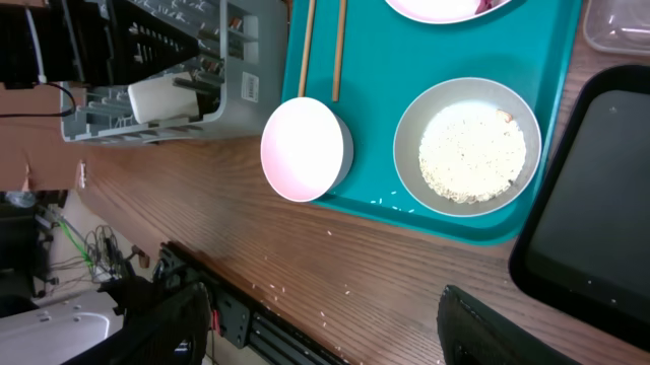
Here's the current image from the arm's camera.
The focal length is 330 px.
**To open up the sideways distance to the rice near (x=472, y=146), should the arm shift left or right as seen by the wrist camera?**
left

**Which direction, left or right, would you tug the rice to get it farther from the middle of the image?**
right

